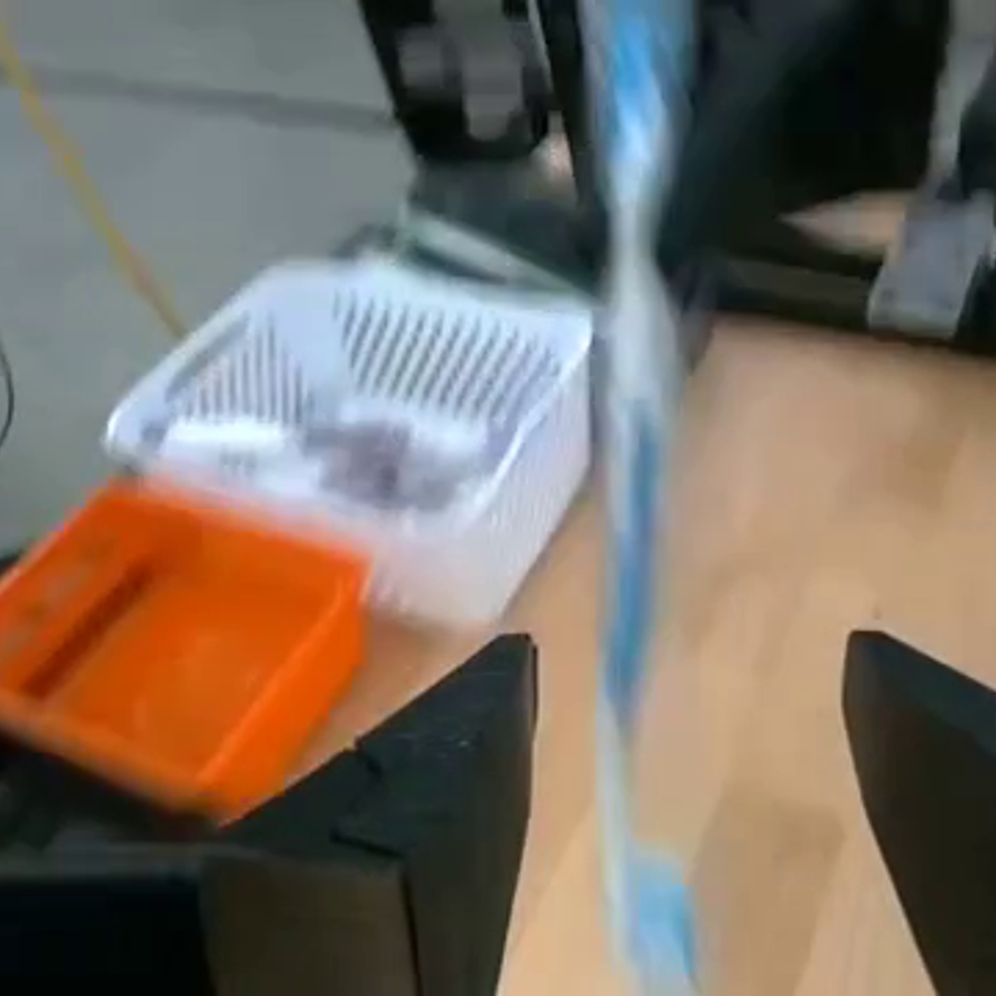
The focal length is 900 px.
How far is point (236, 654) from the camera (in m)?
0.411
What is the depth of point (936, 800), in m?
0.082
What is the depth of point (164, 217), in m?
2.553
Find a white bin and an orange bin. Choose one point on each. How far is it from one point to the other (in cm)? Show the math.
White bin: at (347, 336), depth ≈ 49.7 cm
Orange bin: at (156, 654), depth ≈ 41.4 cm
Offset in the image plane ≈ 17.6 cm
Depth offset = 49.7 − 41.4 = 8.3 cm
Distance = √(offset in the image plane² + depth offset²) = √(17.6² + 8.3²) = 19.5 cm
